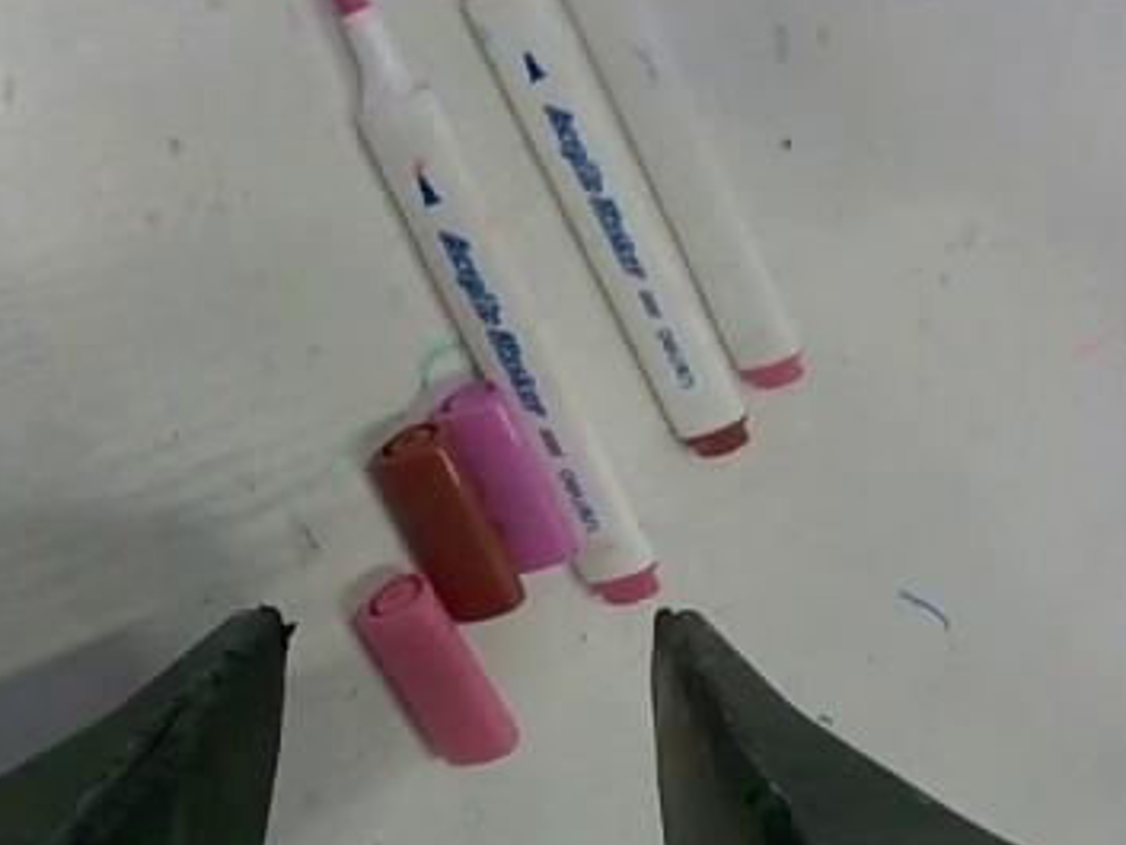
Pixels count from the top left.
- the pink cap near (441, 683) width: 13 millimetres
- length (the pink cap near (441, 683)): 33 millimetres
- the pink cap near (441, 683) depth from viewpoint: 185 millimetres
